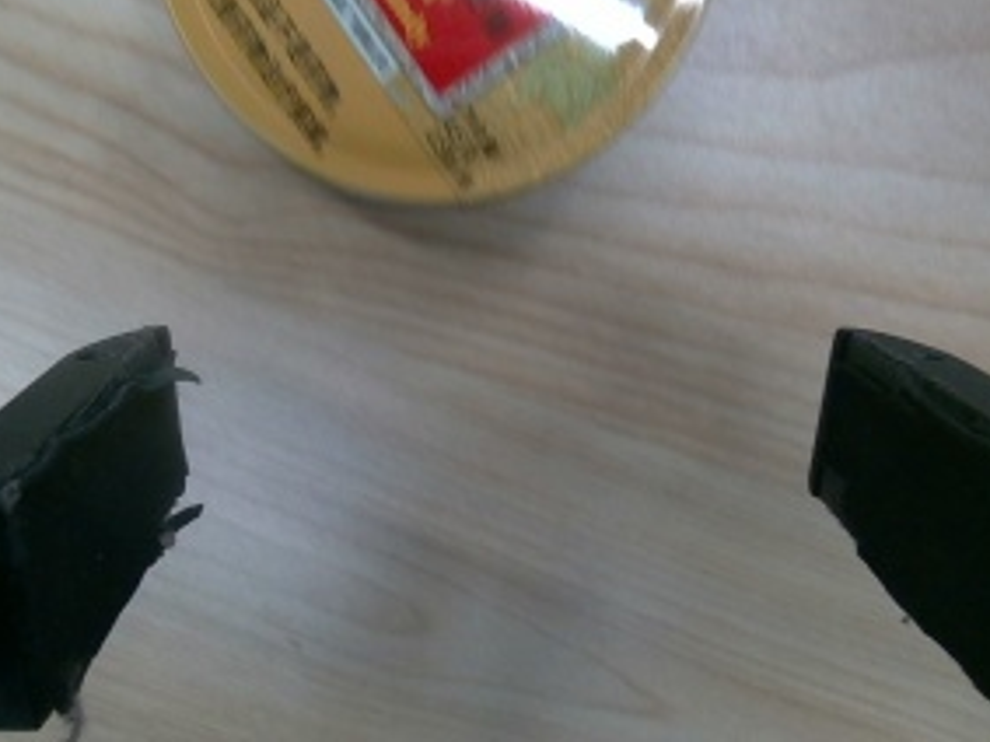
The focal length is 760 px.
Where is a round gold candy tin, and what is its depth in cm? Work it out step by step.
Position in the image: (439, 43)
Endpoints: (190, 52), (680, 52)
Size in the image = 680 − 190 = 490 px
True size ≈ 6.0 cm
Depth = focal length × true size / size in the image = 760 × 6.0 / 490 = 9.3 cm
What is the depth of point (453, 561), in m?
0.135
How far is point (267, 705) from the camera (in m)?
0.141
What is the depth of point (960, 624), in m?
0.071
